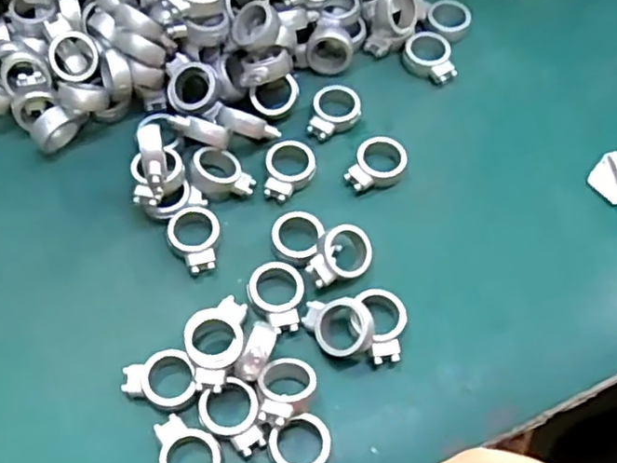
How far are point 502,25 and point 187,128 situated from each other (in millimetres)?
210

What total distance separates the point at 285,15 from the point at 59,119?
13.5 centimetres

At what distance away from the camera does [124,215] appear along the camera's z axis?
0.33 meters

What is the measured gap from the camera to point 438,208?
0.34 metres

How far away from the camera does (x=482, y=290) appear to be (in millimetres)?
325

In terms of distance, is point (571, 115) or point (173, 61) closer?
point (173, 61)

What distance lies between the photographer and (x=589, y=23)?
0.42 m

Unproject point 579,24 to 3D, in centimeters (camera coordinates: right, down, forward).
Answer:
(16.3, -12.5, 41.8)

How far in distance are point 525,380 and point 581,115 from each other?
0.538 feet

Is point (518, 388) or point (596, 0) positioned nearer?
point (518, 388)

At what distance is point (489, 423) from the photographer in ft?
0.95

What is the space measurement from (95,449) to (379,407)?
12.7cm

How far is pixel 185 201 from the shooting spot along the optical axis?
32.4 cm

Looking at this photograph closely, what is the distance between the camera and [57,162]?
34.0 cm

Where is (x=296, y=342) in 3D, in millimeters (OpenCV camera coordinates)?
(-6, 52, 301)

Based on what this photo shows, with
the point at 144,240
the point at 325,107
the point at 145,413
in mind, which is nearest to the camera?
the point at 145,413

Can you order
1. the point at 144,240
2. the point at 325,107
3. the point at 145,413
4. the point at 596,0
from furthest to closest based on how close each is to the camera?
the point at 596,0 → the point at 325,107 → the point at 144,240 → the point at 145,413

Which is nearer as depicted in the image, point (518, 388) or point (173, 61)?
point (518, 388)

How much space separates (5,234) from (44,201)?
2.6cm

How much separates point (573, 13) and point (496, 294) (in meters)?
0.20

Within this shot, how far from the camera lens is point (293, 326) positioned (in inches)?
11.78

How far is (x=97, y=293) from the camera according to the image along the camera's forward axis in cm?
30.8

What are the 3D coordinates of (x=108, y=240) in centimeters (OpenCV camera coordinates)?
(-10.2, 0.5, 32.2)
